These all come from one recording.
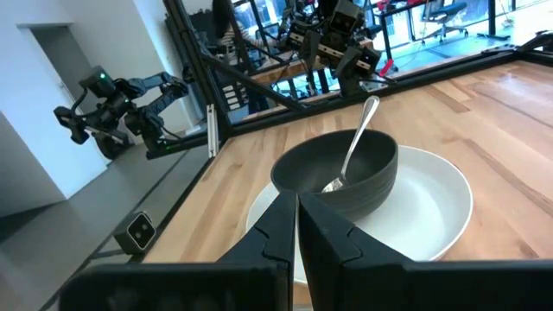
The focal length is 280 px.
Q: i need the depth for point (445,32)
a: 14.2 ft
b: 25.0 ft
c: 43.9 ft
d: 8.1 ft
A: a
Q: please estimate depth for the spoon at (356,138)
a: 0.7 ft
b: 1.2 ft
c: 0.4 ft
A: b
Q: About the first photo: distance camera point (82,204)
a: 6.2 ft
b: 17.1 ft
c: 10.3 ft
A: c
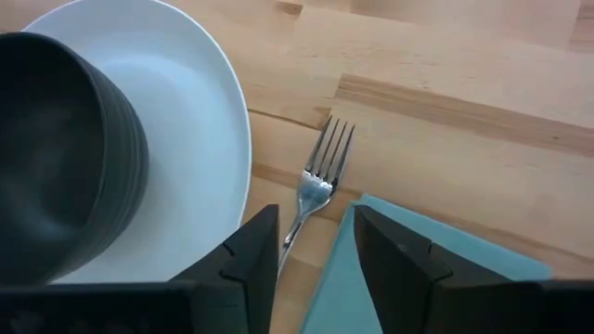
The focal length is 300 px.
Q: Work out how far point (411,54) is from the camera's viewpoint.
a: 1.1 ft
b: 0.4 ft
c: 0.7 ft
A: c
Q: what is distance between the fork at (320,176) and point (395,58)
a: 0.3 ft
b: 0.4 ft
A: a
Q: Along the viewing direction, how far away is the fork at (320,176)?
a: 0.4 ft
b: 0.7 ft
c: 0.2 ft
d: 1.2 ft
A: b
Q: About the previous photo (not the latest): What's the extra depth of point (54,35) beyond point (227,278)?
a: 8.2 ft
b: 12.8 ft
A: b
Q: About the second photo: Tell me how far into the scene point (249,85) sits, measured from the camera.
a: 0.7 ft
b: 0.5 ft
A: a
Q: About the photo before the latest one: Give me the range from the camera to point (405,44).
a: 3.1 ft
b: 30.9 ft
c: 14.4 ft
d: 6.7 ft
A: c
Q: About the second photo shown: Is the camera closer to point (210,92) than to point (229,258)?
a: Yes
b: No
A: b
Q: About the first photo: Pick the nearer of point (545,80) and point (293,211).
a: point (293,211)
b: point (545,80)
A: a
